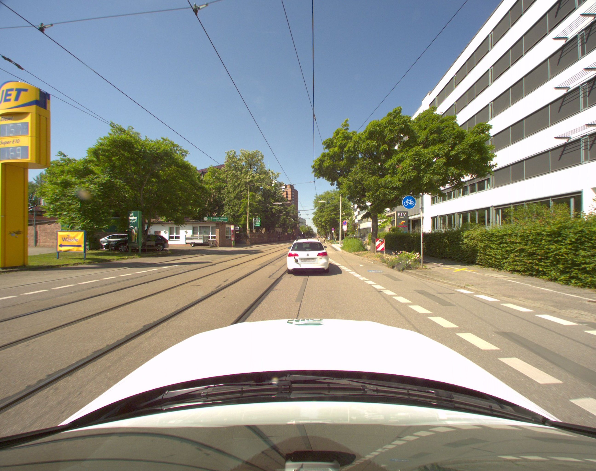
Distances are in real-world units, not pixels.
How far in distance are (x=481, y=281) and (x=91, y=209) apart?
21469 mm

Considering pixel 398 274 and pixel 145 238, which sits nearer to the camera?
pixel 398 274

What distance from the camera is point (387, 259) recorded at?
39.5 ft

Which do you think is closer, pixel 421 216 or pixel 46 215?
pixel 46 215

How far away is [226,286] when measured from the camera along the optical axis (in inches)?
277

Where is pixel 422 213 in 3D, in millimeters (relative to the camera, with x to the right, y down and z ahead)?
(17931, -3048, 33127)

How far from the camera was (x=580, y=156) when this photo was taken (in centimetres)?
1310

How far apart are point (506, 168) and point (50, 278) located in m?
29.3

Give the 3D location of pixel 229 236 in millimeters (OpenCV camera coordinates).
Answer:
(-11322, 288, 34611)

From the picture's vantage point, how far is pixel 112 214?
15748mm

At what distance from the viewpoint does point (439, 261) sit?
12.5 m

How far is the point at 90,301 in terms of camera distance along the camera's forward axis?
543 centimetres

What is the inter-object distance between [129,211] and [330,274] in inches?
759

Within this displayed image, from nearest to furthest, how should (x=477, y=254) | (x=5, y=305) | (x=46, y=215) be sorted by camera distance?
(x=5, y=305) < (x=477, y=254) < (x=46, y=215)

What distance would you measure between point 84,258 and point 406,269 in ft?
56.3

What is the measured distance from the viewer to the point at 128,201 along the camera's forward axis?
64.9ft

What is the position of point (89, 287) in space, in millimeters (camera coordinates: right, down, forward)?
(-6723, 1647, 7040)

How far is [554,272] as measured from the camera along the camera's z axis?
6.83 meters

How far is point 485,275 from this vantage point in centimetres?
806

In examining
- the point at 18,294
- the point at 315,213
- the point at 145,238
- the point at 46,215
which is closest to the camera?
the point at 18,294

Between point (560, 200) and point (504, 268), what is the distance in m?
10.4

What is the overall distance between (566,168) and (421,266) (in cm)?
1255

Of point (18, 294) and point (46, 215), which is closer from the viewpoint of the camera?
point (18, 294)
